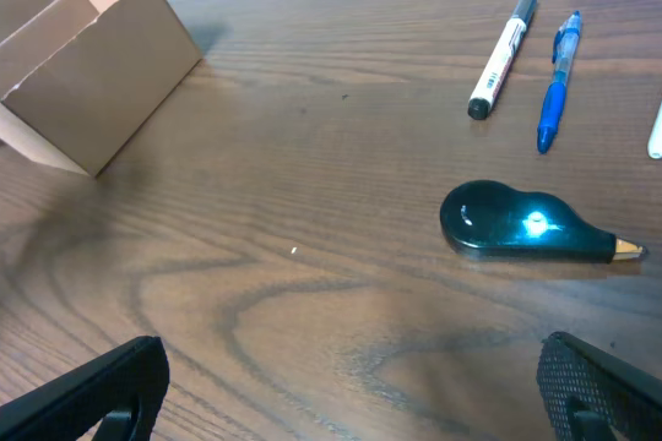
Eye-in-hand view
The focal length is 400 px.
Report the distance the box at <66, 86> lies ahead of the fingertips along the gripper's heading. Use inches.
Around 11.6in forward.
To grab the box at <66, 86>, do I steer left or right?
Left, that's it.
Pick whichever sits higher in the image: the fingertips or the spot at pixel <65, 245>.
The spot at pixel <65, 245> is higher in the image.
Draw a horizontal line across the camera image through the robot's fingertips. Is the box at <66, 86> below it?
No.
